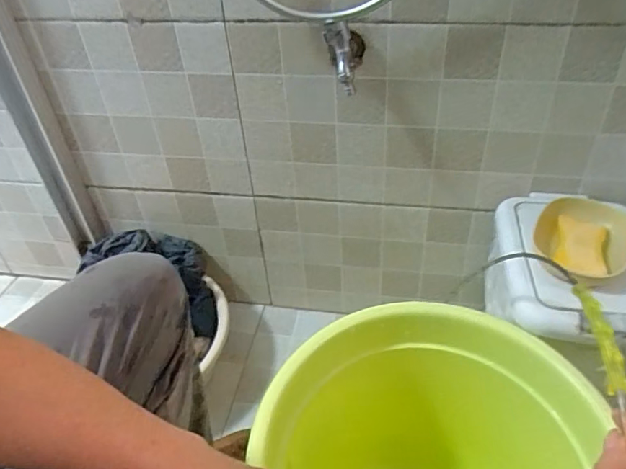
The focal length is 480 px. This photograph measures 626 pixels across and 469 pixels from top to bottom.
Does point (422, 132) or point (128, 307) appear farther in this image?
point (422, 132)

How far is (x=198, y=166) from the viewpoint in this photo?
809 mm

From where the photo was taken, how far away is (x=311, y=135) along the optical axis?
0.73 metres

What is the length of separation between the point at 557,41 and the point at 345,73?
0.869ft

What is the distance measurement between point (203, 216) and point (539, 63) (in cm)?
59.8

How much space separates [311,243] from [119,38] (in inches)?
17.82

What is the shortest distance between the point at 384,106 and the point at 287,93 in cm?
14.3

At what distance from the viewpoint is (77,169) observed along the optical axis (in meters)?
0.86

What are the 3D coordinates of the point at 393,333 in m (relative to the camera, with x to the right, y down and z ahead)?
(0.100, 0.120, 0.597)

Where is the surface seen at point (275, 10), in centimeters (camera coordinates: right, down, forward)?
(-4.6, -28.2, 58.7)

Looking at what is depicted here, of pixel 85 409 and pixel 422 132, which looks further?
pixel 422 132

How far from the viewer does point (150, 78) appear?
0.72 metres

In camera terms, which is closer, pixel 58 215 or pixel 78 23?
pixel 78 23

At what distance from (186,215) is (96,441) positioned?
58.7 centimetres

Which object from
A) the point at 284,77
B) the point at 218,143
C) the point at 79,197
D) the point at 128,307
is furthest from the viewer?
the point at 79,197

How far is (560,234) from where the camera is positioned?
2.027ft

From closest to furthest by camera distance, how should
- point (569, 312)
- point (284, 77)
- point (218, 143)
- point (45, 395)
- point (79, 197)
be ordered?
point (45, 395), point (569, 312), point (284, 77), point (218, 143), point (79, 197)

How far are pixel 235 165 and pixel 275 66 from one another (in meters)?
0.19

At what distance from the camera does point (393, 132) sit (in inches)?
27.54

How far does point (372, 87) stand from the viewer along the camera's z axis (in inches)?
25.95

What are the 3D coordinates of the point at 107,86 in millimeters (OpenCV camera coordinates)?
(-315, -229, 738)

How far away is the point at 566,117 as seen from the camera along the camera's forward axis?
63.5 centimetres

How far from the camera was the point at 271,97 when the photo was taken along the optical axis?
0.70 m
